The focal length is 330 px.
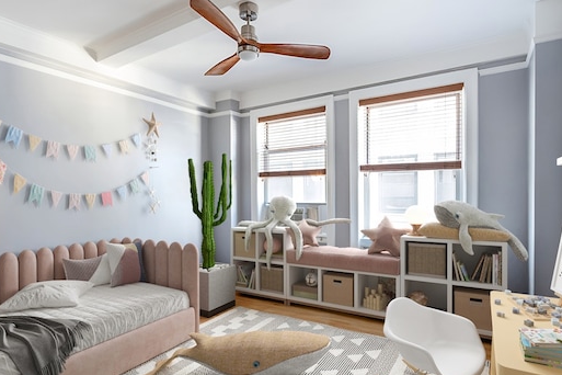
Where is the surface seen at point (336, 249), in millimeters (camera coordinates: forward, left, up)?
(3504, -607, -676)

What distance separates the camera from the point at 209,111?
4.82 m

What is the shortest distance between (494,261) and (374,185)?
59.5 inches

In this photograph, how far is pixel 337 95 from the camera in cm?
396

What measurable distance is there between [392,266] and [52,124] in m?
3.40

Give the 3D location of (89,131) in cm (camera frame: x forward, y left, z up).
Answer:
(334, 193, 56)

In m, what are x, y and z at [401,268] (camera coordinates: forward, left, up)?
(2.94, -1.10, -0.74)

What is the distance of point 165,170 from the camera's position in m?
4.12

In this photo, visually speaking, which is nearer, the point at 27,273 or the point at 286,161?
the point at 27,273

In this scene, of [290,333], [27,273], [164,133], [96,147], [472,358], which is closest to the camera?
[472,358]

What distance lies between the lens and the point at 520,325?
1539 millimetres

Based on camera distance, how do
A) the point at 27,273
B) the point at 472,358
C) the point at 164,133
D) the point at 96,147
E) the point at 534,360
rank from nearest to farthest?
the point at 534,360 → the point at 472,358 → the point at 27,273 → the point at 96,147 → the point at 164,133

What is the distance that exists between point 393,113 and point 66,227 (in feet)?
11.6

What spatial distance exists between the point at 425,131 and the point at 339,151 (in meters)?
0.98

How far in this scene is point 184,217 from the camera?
14.3 ft

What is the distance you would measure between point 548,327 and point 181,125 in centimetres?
415

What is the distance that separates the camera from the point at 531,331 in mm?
1301

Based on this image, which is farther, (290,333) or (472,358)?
(290,333)

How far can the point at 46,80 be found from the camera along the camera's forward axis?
119 inches

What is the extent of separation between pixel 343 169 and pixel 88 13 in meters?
2.85

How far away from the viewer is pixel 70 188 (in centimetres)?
315

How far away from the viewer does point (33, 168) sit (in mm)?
2899
